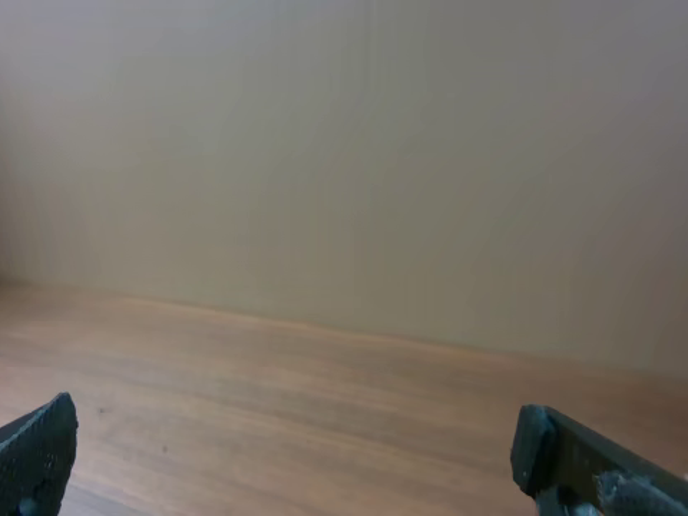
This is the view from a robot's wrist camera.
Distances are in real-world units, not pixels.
d(point (126, 123), point (377, 217)) ... 0.440 meters
d(point (526, 297), point (237, 353)) ... 0.381 meters
d(point (281, 447), point (619, 353)) ... 0.425 meters
camera range to point (281, 447) ... 0.436 meters
point (237, 353) distance from lens ... 0.619 meters
point (661, 290) depth (from camera) ... 0.556 meters
point (619, 353) distance to camera ... 0.589 meters
